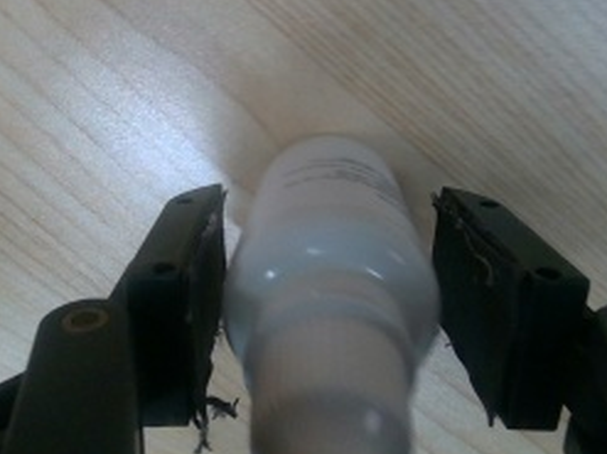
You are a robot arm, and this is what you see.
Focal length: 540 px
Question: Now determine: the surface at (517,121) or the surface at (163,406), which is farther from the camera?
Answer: surface at (517,121)

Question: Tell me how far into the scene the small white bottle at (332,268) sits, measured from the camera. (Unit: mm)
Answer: 71

